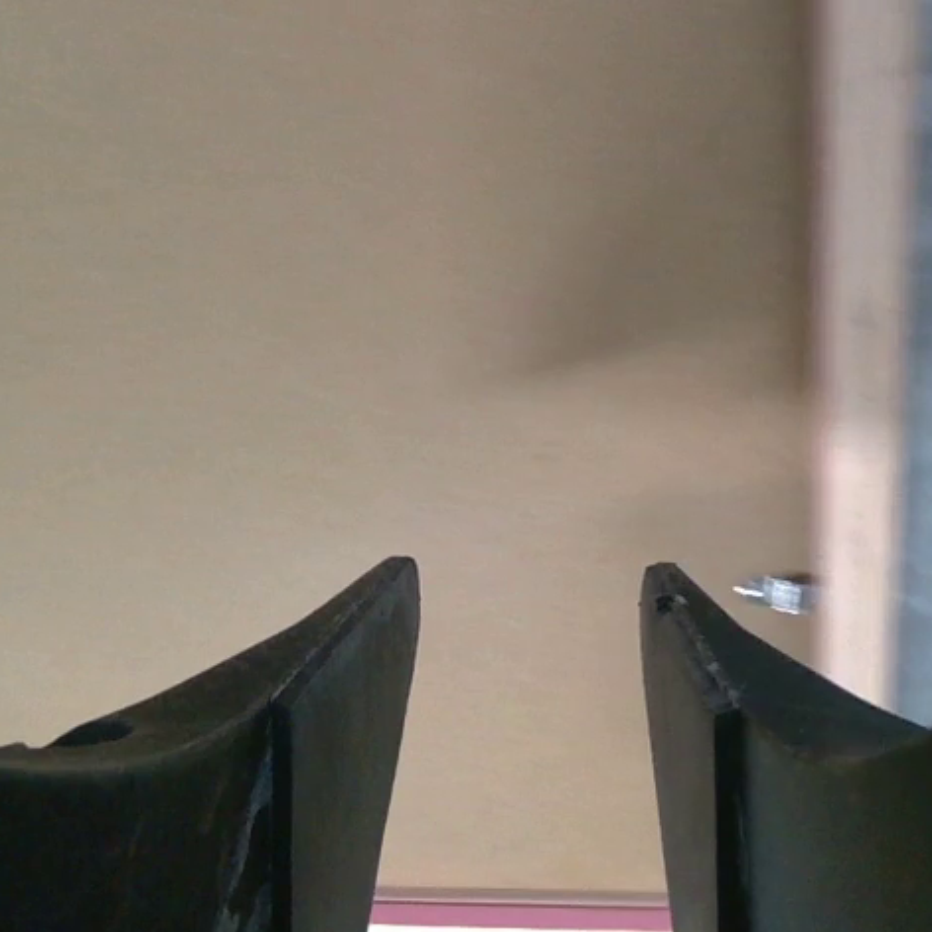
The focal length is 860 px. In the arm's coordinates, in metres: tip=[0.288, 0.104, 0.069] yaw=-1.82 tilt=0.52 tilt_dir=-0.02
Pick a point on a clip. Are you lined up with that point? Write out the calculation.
Clip: at (776, 587)
Where the gripper would land: (573, 456)
Error right in the image ≈ 0.051 m
Error up in the image ≈ -0.033 m
Image right, in the arm's axes = (cos(yaw), sin(yaw)) = (cos(-1.82), sin(-1.82)) = (-0.247, -0.969)
Image up, in the arm's axes = (-sin(yaw), cos(yaw)) = (0.969, -0.247)
Move = error right * image right + error up * image up = 0.051 * (-0.247, -0.969) + (-0.033) * (0.969, -0.247) = (-0.045, -0.041) m
New position = tip + move = (0.288, 0.104) + (-0.045, -0.041) = (0.243, 0.063) m
Distance to move = sqrt((-0.045)^2 + (-0.041)^2) = 0.061 m
Lined up (within 0.02 m)? 0.061 >= 0.02, so no
